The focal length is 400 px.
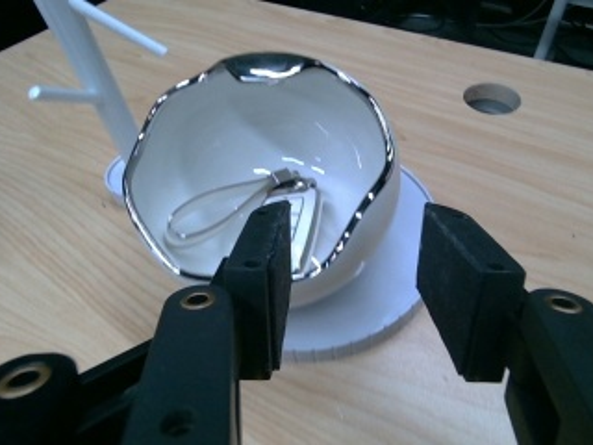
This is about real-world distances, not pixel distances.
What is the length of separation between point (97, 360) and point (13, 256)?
117 millimetres

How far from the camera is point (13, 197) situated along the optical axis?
33.6 centimetres

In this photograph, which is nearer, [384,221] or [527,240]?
[384,221]

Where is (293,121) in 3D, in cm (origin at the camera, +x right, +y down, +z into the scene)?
(-0.1, -6.0, 23.8)

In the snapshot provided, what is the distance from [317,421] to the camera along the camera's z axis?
7.85 inches

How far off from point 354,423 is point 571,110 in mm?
314

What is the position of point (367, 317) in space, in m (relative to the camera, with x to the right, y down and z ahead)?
(0.039, 0.052, 0.216)

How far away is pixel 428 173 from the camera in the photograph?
299 mm

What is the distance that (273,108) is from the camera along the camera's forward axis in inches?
9.27

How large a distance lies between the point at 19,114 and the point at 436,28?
1.787m

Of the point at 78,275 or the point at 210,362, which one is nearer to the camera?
the point at 210,362

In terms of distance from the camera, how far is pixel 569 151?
0.977 ft

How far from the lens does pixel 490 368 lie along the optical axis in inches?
3.02

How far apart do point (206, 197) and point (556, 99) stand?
315mm

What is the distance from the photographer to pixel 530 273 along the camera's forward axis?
23.6cm

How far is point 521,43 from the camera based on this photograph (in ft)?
5.349

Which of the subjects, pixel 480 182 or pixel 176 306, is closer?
pixel 176 306

